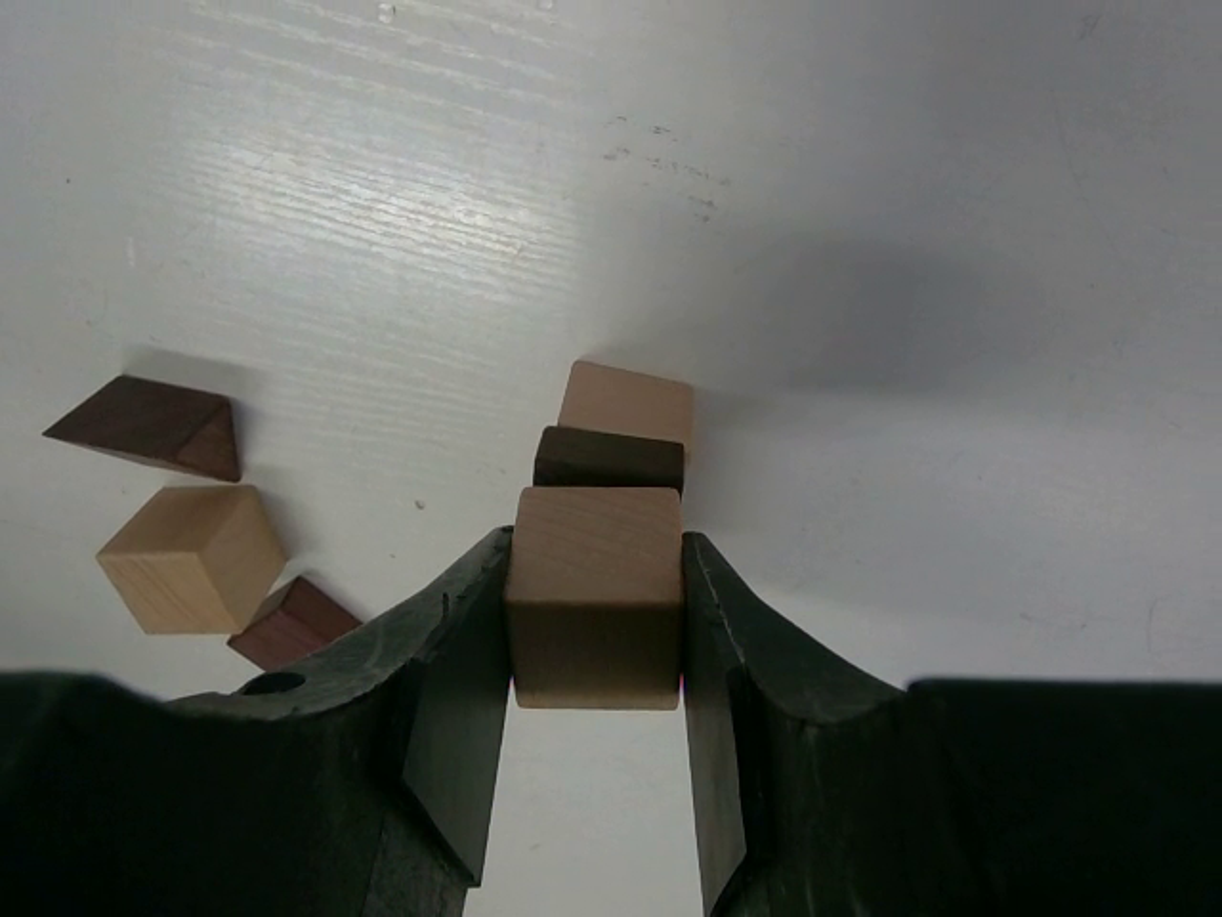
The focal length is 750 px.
Kindly provide the distance between the tower at (611, 444) and the light tan wood block at (596, 623). Measure in inches. roughly 1.7 inches
the tower at (611, 444), width
Measure in inches. roughly 1.2 inches
checking depth order, the tower at (611, 444) or the light tan wood block at (596, 623) nearer the camera? the light tan wood block
